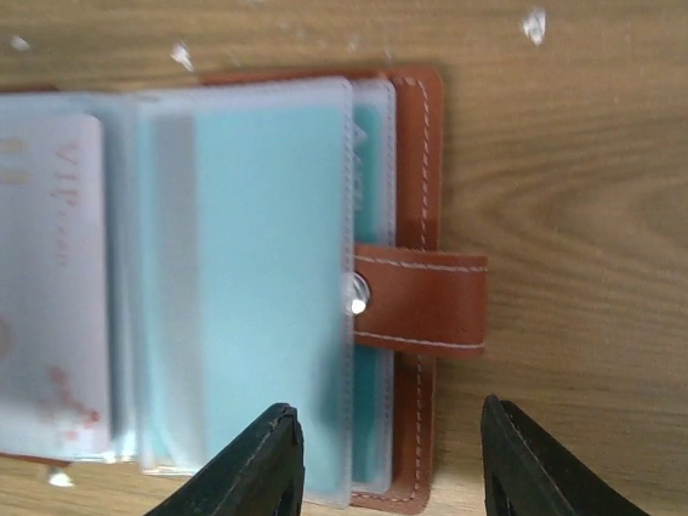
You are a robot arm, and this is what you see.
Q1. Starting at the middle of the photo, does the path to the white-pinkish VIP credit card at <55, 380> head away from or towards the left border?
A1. towards

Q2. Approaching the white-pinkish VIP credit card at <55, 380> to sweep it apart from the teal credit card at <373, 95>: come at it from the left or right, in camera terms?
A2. right

